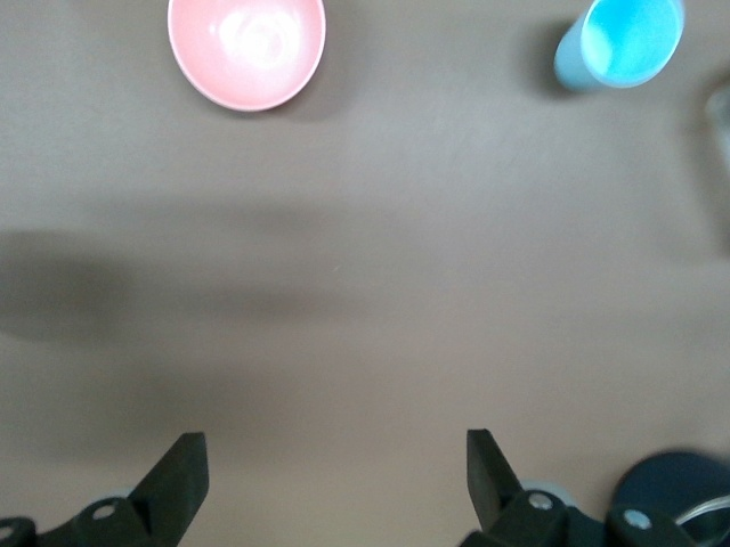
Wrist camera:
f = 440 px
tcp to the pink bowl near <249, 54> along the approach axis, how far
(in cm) 28.3 centimeters
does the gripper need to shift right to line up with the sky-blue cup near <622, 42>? Yes
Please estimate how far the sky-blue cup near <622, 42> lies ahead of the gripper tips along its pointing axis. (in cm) 26.6 centimeters
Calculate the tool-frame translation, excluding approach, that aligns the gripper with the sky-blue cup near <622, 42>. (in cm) Right 24.7 centimeters, up 24.5 centimeters
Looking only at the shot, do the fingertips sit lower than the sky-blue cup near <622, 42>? Yes
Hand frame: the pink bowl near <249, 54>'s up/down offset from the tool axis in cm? Up 23.9 centimeters
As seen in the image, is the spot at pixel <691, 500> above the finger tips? No
